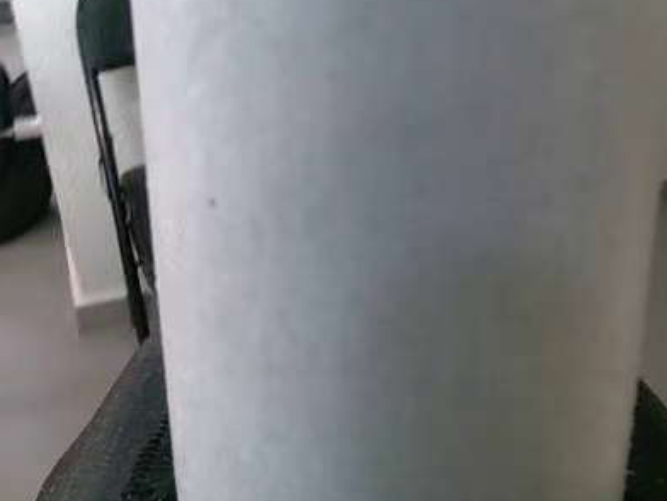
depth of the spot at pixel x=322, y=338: 5.6 cm.
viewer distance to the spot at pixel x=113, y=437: 6.6 cm.
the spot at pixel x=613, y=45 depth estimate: 5.4 cm.
